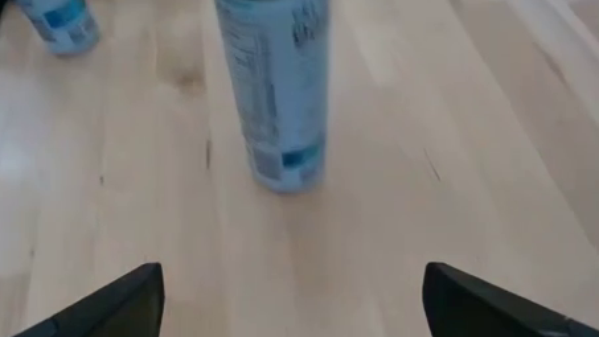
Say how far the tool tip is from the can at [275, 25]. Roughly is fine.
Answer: I'd put it at 140 millimeters.
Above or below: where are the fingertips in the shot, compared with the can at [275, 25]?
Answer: In the shot, the fingertips are below the can at [275, 25].
